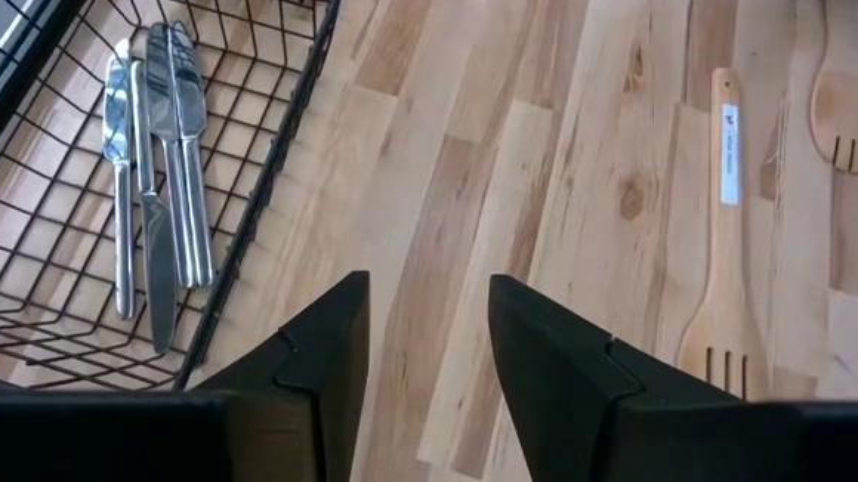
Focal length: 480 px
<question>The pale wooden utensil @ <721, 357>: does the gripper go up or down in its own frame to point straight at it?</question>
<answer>down</answer>
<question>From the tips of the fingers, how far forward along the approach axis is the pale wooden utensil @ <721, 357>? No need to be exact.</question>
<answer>18cm</answer>
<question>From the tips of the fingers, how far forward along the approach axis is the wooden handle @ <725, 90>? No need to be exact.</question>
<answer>32cm</answer>
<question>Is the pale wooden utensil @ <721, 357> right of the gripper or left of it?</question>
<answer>right</answer>
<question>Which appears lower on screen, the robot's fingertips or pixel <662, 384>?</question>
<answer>pixel <662, 384></answer>
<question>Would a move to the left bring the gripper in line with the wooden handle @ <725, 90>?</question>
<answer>no</answer>
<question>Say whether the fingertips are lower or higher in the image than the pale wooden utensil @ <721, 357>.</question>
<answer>higher</answer>
